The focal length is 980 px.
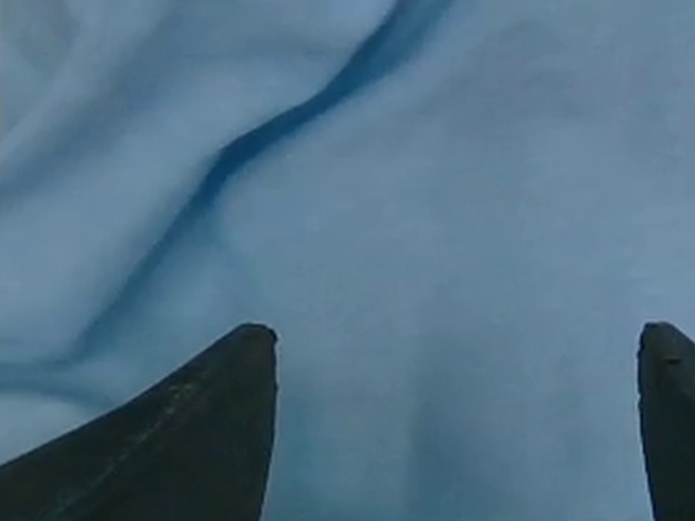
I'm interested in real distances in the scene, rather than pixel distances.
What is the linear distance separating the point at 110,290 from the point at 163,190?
0.028m

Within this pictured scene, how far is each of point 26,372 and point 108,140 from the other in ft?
0.214

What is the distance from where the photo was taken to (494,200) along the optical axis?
0.214m

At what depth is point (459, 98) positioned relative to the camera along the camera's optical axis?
20.7cm

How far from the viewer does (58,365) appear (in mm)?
231

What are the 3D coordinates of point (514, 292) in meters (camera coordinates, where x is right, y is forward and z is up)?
(0.038, 0.220, -0.007)

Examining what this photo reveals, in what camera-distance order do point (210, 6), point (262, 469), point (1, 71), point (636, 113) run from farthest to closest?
point (1, 71), point (636, 113), point (210, 6), point (262, 469)

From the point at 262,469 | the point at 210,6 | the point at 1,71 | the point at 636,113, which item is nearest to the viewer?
the point at 262,469

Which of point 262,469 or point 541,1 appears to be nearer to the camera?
point 262,469

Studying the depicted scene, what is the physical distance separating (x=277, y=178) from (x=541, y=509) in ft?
0.318

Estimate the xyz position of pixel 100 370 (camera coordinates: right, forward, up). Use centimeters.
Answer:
(-5.6, 23.8, -2.5)

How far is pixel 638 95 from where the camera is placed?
0.653ft

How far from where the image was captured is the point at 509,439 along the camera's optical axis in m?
0.226

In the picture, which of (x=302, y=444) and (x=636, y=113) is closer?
(x=636, y=113)

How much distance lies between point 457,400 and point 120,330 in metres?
0.079

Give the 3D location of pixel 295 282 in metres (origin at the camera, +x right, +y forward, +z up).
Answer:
(-0.011, 0.225, -0.005)

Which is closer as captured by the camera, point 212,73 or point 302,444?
point 212,73

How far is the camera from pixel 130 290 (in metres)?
0.230

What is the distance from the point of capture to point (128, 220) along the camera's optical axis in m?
0.204

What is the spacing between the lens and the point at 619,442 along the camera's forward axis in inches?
8.88

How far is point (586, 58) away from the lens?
19.8 centimetres

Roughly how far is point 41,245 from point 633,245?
123mm

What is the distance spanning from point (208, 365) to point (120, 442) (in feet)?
0.090
